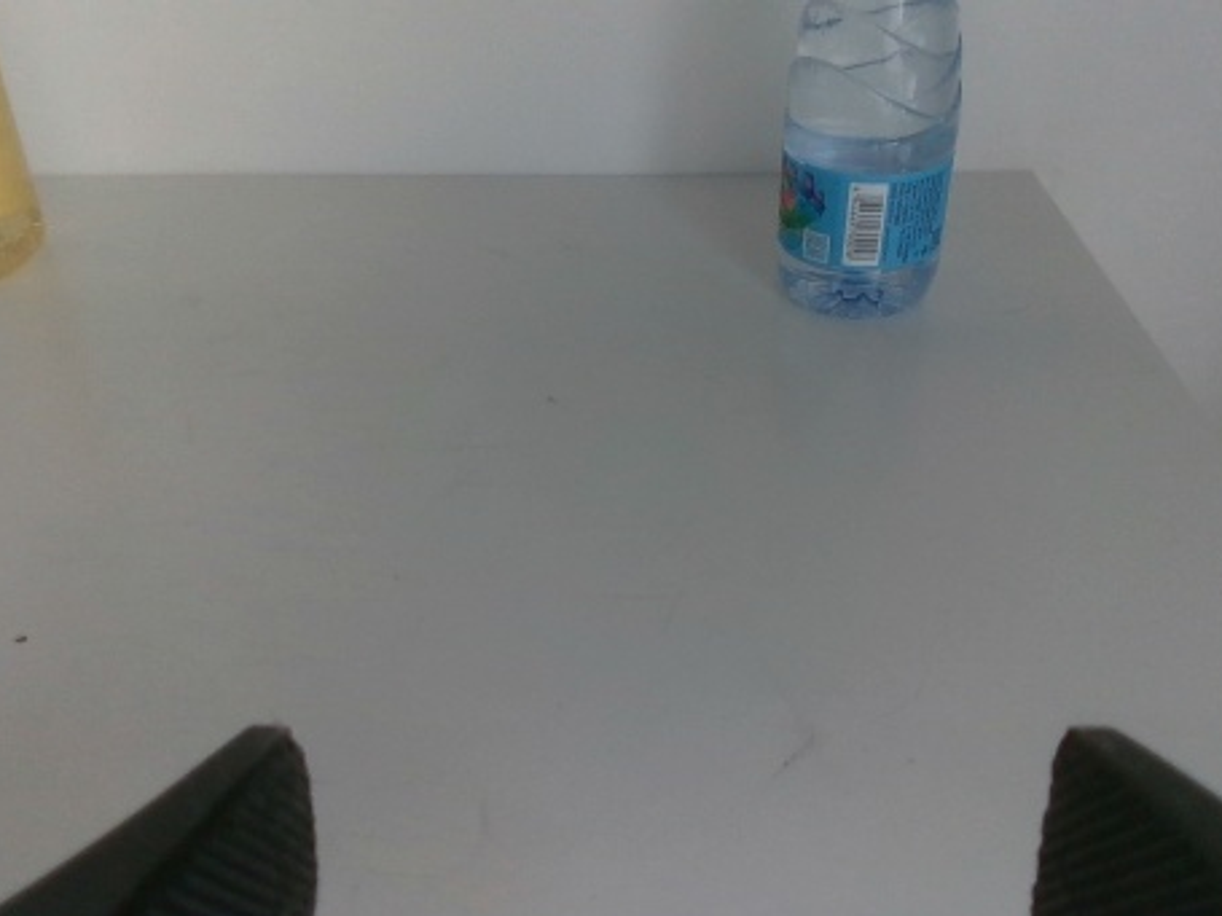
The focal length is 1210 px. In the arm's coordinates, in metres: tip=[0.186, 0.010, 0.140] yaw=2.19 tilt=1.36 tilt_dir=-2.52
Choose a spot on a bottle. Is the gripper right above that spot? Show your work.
Bottle: at (876, 84)
Going straight down, the gripper lands: below the image
Offset right in the image ~ 0.082 m
Offset up in the image ~ 0.356 m
Image right, in the arm's axes = (cos(yaw), sin(yaw)) = (cos(2.19), sin(2.19)) = (-0.580, 0.814)
Image up, in the arm's axes = (-sin(yaw), cos(yaw)) = (-0.814, -0.580)
Move = offset right * image right + offset up * image up = 0.082 * (-0.580, 0.814) + 0.356 * (-0.814, -0.580) = (-0.337, -0.140) m
Goal = tip + move = (0.186, 0.010) + (-0.337, -0.140) = (-0.151, -0.130) m
Length of the move = sqrt((-0.337)**2 + (-0.140)**2) = 0.365 m
Lined up (within 0.02 m)? 0.365 >= 0.02, so no
